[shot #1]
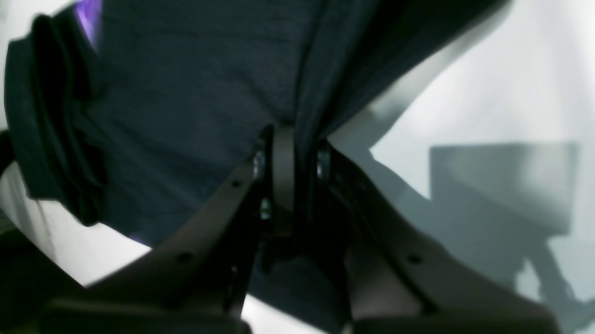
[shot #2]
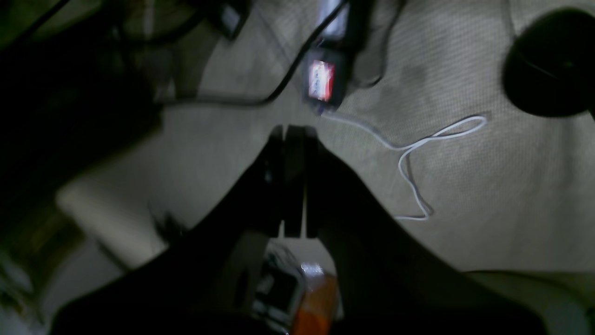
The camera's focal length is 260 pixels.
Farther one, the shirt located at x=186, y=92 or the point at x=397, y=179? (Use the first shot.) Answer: The shirt located at x=186, y=92
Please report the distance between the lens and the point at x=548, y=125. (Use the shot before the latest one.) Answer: 0.09 m
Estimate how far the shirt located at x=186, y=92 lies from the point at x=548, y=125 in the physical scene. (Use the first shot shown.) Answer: 0.17 m
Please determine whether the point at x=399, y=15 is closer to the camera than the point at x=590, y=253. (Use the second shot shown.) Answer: Yes
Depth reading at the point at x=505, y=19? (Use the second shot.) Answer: 0.45 m
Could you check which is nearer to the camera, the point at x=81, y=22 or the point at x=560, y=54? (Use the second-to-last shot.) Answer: The point at x=560, y=54
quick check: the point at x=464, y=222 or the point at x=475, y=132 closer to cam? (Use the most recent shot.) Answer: The point at x=475, y=132
